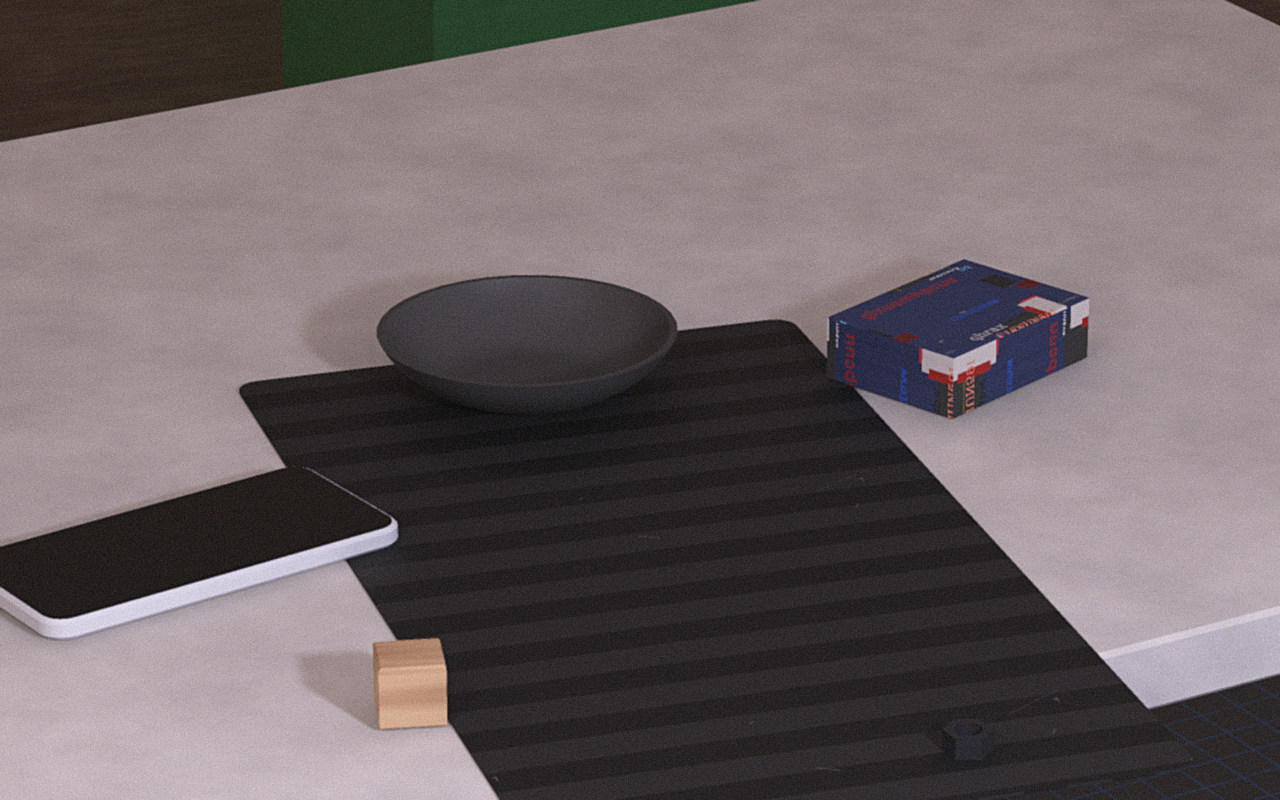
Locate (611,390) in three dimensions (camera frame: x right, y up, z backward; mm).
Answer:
(-11, 4, -2193)

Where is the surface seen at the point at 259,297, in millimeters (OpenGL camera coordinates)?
(-163, 44, -2337)

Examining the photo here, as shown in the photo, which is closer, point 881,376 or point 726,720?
point 726,720

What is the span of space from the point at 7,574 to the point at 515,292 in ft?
1.042

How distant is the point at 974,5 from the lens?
2699 mm

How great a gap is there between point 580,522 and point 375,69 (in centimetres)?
263.4

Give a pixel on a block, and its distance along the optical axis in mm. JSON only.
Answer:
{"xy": [409, 683], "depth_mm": 1938}

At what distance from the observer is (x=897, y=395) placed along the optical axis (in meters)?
2.223

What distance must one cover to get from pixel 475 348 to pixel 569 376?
0.157 ft

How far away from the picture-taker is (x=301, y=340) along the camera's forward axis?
2.291 meters

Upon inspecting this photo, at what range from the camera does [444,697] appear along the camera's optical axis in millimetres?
1942

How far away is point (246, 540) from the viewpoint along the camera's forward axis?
2.078 metres

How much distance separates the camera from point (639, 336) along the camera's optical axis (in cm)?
225.3

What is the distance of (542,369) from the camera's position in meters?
2.247

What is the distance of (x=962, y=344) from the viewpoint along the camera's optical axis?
220.8 centimetres

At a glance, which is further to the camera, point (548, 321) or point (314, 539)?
point (548, 321)

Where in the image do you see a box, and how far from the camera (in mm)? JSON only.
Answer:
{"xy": [957, 338], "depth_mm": 2214}

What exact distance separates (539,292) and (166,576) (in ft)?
0.963

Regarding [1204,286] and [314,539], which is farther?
[1204,286]
